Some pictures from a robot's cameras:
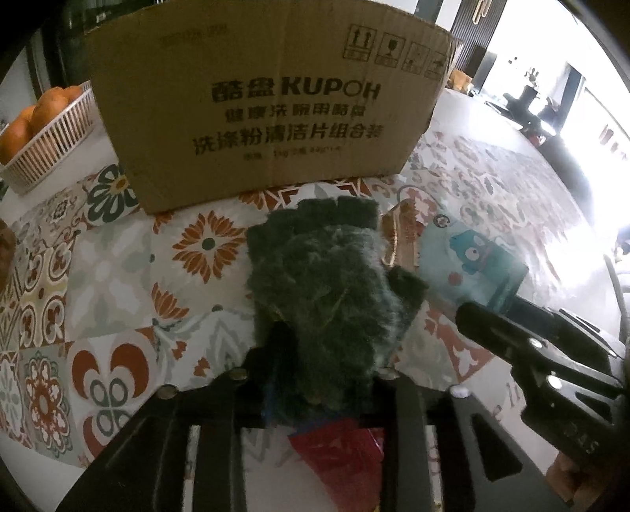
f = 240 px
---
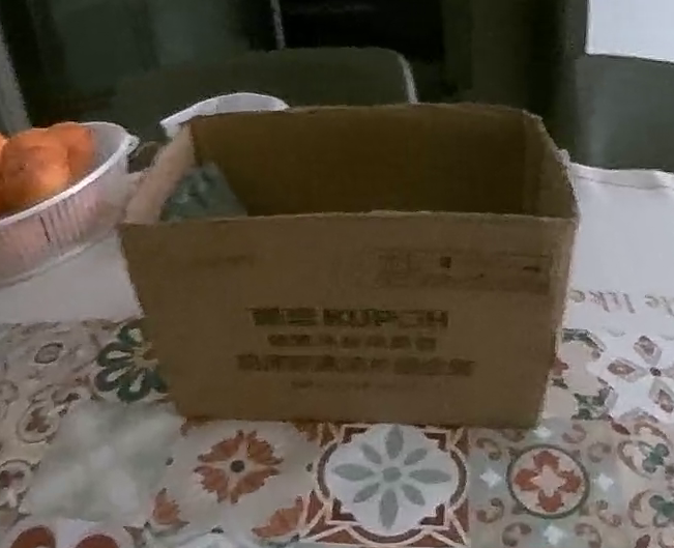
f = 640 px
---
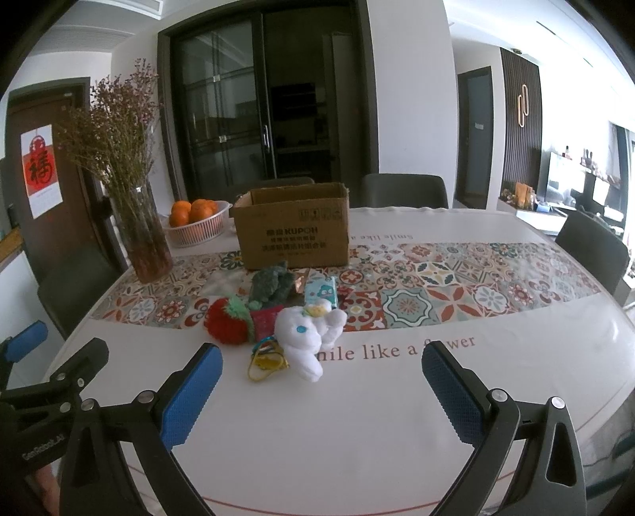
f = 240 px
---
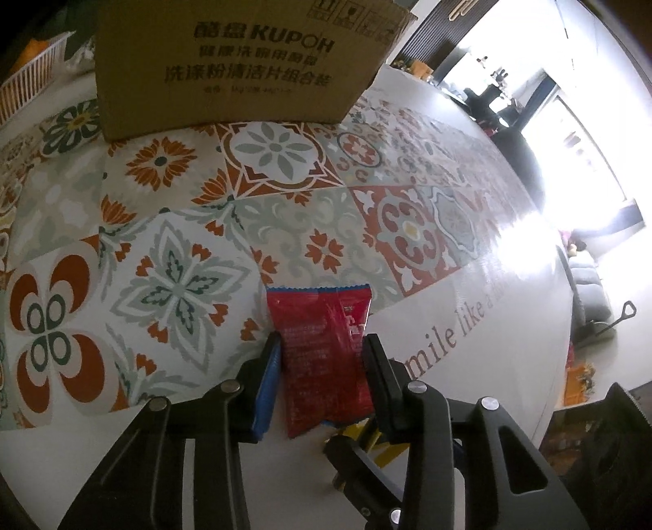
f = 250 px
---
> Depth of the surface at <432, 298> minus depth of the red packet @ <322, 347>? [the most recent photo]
approximately 0.079m
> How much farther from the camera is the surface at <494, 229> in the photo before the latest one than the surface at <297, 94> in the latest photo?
0.491m
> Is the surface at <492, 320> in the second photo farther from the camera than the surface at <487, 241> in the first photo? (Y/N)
Y
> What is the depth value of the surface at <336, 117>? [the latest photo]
approximately 0.219m
